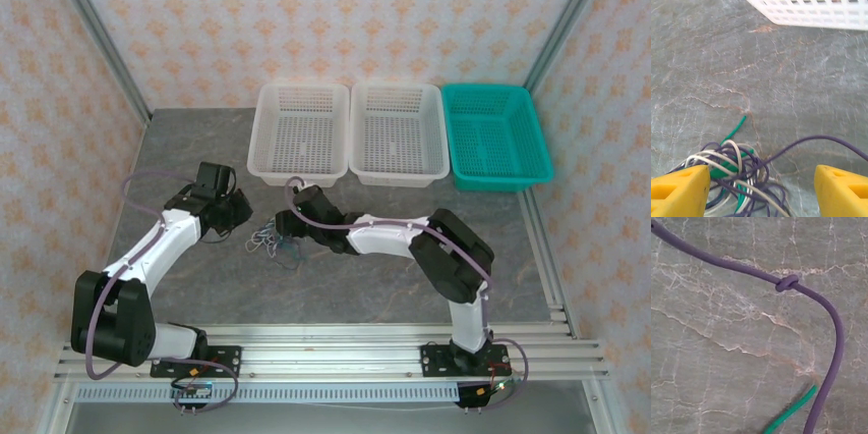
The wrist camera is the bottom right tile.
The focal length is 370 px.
- Need the closer of pixel column 718, row 394 and pixel column 867, row 243 to the camera. Answer in a sentence.
- Comparing how far pixel column 718, row 394 and pixel column 867, row 243 are from the camera, the nearer is pixel column 718, row 394.
- I'm wondering how far pixel column 867, row 243 is from pixel column 718, row 394. (Unit: centimeters) Answer in a sentence.
- Going straight from pixel column 718, row 394 to pixel column 867, row 243 covers 11.9 cm.
- Report the depth value at pixel column 726, row 234. (Unit: centimeters) Answer in a sentence.
- The distance between the lens and pixel column 726, row 234 is 18.7 cm.
- How long would a straight line from pixel column 759, row 361 to pixel column 810, row 248 be (centimeters)? Answer in a sentence.
- The vector from pixel column 759, row 361 to pixel column 810, row 248 has a length of 6.6 cm.
- Determine whether pixel column 759, row 361 is positioned at a distance of less than 42 cm from the camera.
- Yes
- Say the depth of pixel column 801, row 269. (Unit: centimeters) Answer in a sentence.
- In this image, the depth of pixel column 801, row 269 is roughly 19.9 cm.
